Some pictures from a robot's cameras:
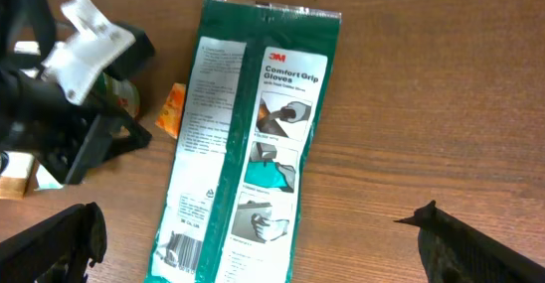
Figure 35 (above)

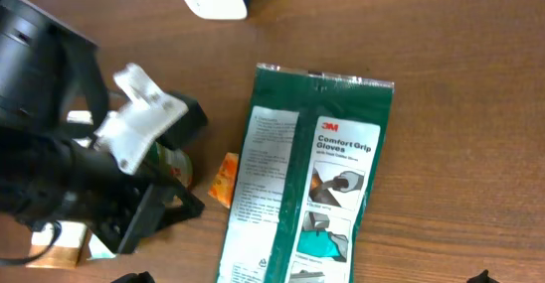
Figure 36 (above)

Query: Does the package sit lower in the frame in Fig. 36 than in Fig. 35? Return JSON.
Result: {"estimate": "yes"}
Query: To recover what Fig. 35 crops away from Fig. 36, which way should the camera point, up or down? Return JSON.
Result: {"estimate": "up"}
